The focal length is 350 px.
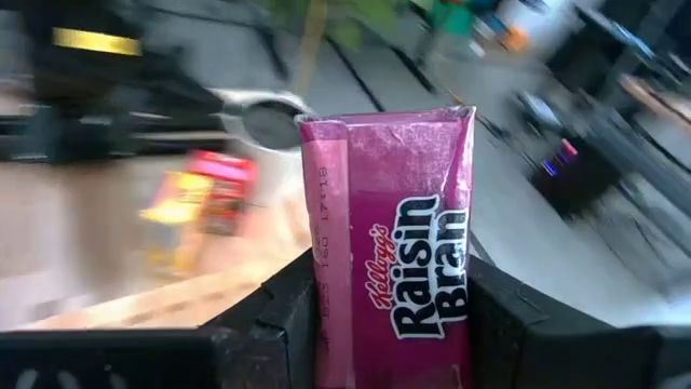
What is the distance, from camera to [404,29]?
3.638 meters

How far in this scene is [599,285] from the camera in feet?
7.242

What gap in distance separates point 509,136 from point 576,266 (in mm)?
1314

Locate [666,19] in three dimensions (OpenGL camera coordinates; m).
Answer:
(2.452, 1.374, -2.733)

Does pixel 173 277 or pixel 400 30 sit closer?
pixel 173 277

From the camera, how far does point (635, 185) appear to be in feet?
9.065

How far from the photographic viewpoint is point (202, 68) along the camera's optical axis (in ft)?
7.203

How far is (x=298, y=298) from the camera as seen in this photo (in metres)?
0.068

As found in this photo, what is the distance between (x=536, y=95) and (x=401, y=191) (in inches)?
168.07

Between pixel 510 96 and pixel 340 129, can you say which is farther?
pixel 510 96

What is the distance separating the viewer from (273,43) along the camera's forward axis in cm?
272.7

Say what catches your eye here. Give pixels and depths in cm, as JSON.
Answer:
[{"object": "pink Raisin Bran box", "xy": [390, 249], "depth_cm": 7.5}]

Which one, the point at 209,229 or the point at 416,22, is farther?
the point at 416,22

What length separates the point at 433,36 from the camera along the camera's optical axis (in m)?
3.549

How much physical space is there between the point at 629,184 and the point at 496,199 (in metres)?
1.276

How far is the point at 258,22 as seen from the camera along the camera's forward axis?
2.870 m

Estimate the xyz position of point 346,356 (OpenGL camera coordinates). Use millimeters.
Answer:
(-2, -35, -77)
